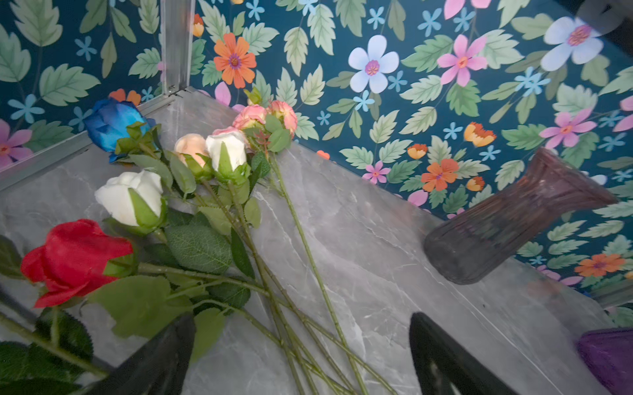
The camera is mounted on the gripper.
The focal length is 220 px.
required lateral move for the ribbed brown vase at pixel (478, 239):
Right
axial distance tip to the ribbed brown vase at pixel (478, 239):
8.8 in
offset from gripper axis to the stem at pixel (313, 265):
0.4 in right / 4.3 in down
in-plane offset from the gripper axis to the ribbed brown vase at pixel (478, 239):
10.8 in right / 4.9 in down
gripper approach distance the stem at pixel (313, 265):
6.0 in
